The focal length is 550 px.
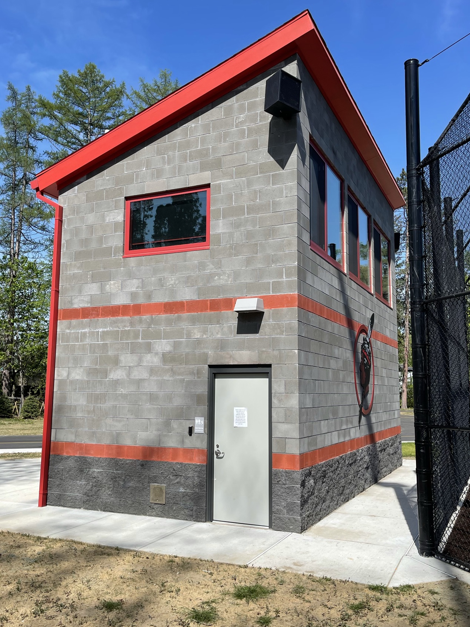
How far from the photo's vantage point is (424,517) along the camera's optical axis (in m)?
7.02

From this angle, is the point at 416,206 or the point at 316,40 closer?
the point at 416,206

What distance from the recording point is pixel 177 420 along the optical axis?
9.28 m

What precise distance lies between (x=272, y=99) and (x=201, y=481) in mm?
6167

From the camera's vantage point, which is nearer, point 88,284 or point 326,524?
point 326,524

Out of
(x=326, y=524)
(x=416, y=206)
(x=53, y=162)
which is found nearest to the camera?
(x=416, y=206)

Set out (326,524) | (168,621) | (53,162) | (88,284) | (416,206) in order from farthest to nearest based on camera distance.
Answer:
1. (53,162)
2. (88,284)
3. (326,524)
4. (416,206)
5. (168,621)

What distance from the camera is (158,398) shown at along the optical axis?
9.51 m

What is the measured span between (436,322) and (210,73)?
18.4 ft

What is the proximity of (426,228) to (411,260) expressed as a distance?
0.61 m

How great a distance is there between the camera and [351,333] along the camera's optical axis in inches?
466

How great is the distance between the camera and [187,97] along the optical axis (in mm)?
9714

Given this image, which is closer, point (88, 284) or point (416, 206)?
point (416, 206)

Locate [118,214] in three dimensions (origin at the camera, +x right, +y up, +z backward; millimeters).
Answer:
(-2209, 1890, -10418)

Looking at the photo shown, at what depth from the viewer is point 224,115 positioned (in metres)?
9.56

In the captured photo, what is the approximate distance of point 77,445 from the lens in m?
10.1

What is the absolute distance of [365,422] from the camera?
12.7 m

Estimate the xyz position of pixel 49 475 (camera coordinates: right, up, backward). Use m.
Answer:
(-3.46, -3.02, -10.25)

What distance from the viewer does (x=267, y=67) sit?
9.17 m

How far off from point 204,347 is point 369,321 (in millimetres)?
5805

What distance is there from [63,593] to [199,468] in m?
3.43

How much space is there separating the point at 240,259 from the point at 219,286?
0.58 meters

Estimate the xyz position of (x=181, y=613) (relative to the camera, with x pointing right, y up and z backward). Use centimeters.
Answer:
(-51, -285, -522)
